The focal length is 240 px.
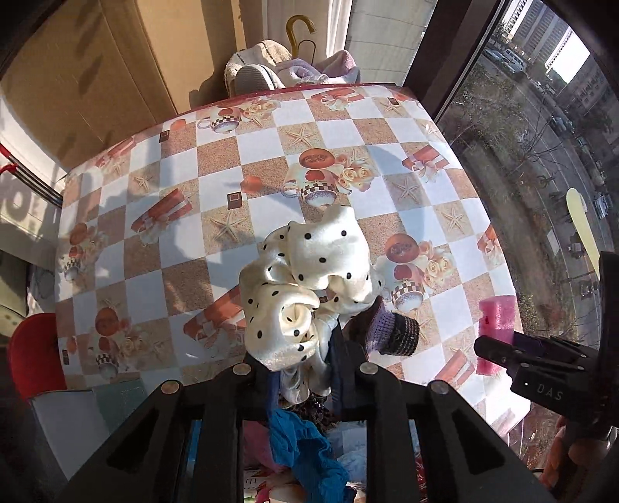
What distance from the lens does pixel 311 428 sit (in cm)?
15.7

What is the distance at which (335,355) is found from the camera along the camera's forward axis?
0.086 meters

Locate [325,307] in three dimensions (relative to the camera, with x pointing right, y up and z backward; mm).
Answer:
(9, -17, -93)

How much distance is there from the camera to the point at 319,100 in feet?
1.153

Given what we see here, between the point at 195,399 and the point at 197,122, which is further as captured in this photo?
the point at 197,122

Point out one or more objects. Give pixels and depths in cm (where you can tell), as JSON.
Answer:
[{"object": "checkered table", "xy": [186, 248], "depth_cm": 27.6}, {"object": "cardboard box", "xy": [97, 77]}]

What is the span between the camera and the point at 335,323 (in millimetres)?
98

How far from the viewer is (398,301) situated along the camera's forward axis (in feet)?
0.904

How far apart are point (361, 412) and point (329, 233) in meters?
0.063

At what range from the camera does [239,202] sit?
0.296 meters

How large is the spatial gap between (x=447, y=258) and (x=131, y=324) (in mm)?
442

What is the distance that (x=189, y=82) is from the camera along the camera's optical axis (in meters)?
0.395

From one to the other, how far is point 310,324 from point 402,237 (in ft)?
0.847

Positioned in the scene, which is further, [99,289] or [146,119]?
[146,119]

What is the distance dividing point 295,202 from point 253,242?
0.075 meters

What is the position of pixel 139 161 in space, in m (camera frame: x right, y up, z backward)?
(-0.279, 0.174, -0.304)

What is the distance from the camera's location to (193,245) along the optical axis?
278 millimetres

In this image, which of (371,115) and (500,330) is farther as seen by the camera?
(371,115)
